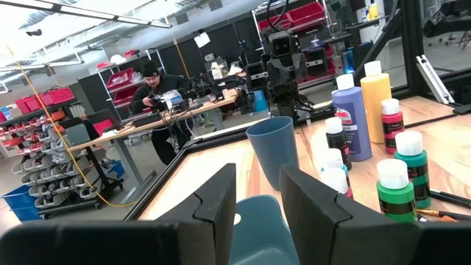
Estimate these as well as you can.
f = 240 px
> If a sonar at the camera pinged, whose echo would come back first, the blue paint bottle at (349, 104) or the white cap at (391, 168)?
The white cap.
> If this photo were rotated 90 degrees clockwise, would the dark cup be above or below the white cap at (391, 168)?
Above.
> Once the picture is given a quarter turn to the right, is the white cap at (391, 168) positioned lower or higher than the dark cup?
Lower.
> If a function returns true when its first argument is nearer the camera, does `check(the white cap at (391, 168), the dark cup)` return true?
Yes.
> Dragging the blue paint bottle at (349, 104) to the right in the image: toward the centre or away from the centre?
Away from the centre.
> To push the blue paint bottle at (349, 104) off the farther of the photo's left and right edges, which side of it do I poke, left or right?
Right.
